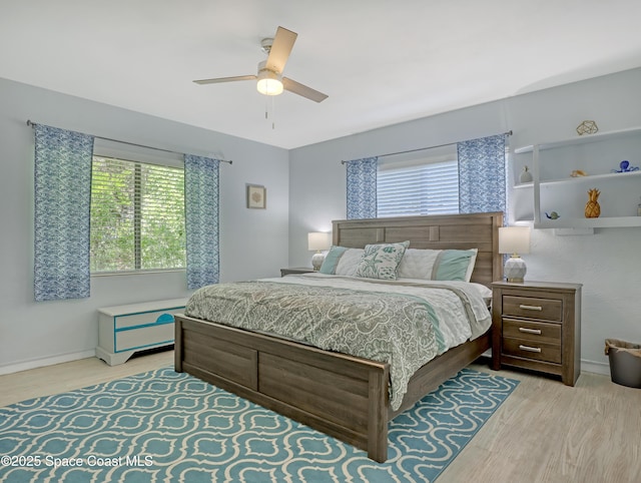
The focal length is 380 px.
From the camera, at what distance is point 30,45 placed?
2.78 m

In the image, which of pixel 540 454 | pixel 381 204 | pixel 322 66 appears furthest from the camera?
pixel 381 204

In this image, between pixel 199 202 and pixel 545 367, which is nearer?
pixel 545 367

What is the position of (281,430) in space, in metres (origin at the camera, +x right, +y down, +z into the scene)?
(-0.23, 1.15, 2.29)

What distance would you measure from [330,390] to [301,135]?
3.80 metres

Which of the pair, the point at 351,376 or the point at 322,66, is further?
the point at 322,66

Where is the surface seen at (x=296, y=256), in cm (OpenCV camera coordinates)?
(-36, 22, 583)

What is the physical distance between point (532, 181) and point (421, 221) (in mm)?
1188

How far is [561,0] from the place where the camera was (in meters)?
2.24

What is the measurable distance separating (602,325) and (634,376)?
0.50 metres

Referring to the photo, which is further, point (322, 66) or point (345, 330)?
point (322, 66)

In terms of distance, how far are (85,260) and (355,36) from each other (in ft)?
10.6

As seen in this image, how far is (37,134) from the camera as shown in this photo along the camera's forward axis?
11.4 feet

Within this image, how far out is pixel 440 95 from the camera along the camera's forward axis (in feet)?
12.3

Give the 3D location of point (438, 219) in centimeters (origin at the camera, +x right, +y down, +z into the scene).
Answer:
(131, -24, 420)

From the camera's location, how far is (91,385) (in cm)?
305

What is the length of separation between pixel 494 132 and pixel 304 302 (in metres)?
2.81

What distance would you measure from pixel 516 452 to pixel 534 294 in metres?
1.51

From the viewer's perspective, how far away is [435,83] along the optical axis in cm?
346

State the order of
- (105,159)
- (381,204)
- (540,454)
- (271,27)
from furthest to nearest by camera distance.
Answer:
(381,204), (105,159), (271,27), (540,454)

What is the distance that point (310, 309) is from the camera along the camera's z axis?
2.43 metres

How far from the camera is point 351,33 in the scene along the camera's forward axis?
8.53ft

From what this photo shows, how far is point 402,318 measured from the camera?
86.9 inches
